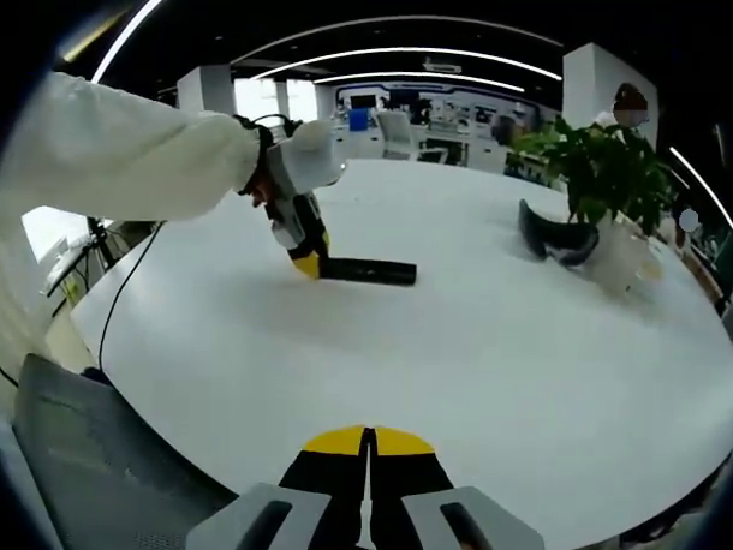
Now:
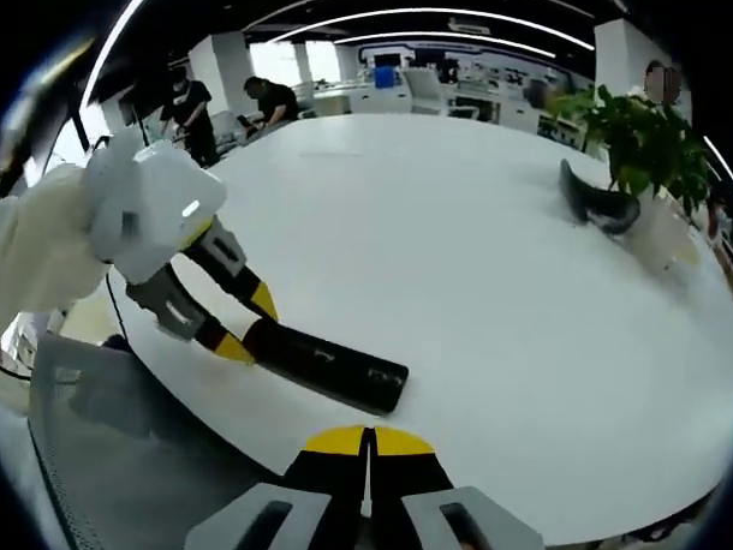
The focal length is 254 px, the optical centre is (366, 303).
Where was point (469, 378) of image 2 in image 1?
[433, 409]
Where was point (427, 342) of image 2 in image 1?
[393, 378]
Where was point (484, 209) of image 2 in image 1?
[447, 252]
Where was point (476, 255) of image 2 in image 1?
[438, 296]
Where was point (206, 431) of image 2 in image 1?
[189, 462]
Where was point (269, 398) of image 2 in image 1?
[249, 431]
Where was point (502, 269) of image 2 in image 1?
[463, 308]
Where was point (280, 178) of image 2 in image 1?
[256, 223]
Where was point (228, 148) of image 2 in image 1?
hidden
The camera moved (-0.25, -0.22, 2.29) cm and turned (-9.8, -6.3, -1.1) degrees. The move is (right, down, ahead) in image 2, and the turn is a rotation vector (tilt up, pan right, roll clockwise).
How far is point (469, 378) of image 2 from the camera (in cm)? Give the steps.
In image 1: (433, 409)
Lens distortion: too large to triangulate
Depth by eye ≈ 19.0 cm
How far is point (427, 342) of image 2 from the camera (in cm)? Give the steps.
In image 1: (393, 378)
Lens distortion: small
Corrected for the turn = (393, 378) rotated by (9.8, 6.3, 1.1) degrees = (419, 334)
Shift in x = 419 - 427 = -8 px, too small to triangulate
Depth by eye ≈ 21.6 cm
